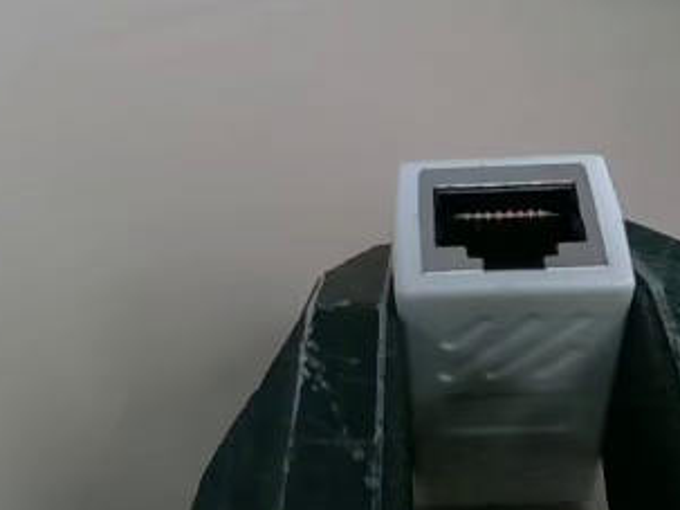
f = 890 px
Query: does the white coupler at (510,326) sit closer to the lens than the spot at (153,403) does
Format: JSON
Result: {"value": true}
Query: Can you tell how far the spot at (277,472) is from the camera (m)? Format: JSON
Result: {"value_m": 0.063}
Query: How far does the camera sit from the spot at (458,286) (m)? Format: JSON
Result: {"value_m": 0.074}
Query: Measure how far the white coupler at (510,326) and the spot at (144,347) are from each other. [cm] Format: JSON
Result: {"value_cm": 4.9}
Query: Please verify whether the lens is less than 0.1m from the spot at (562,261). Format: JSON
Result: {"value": true}
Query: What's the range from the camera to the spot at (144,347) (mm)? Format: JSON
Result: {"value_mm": 106}
